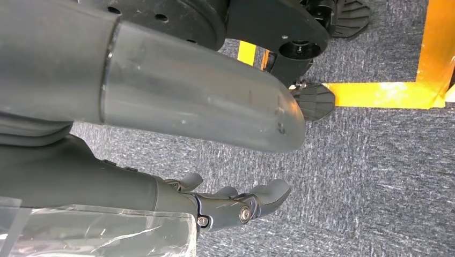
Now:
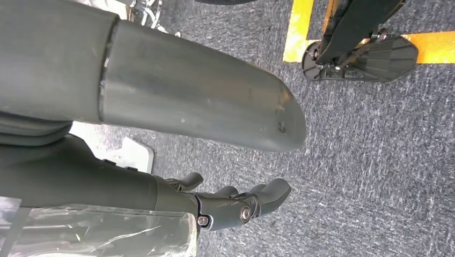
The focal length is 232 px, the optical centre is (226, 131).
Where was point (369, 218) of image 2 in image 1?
[311, 241]
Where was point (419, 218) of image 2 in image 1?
[350, 237]
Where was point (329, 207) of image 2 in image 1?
[277, 235]
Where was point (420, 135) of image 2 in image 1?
[343, 164]
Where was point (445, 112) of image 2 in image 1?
[358, 144]
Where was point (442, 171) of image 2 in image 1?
[362, 193]
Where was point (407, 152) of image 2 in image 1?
[335, 179]
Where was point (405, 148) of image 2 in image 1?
[334, 175]
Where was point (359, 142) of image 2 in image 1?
[298, 172]
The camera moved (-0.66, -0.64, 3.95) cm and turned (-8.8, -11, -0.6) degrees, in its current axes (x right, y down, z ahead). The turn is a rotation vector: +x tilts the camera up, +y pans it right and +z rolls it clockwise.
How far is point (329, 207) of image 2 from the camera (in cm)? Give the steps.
In image 1: (277, 235)
Lens distortion: small
Without the rotation = (277, 235) rotated by (8.8, 11, 0.6) degrees = (321, 200)
Disparity in x = 321 - 329 = -8 px, too small to triangulate
Depth by eye ≈ 60.3 cm
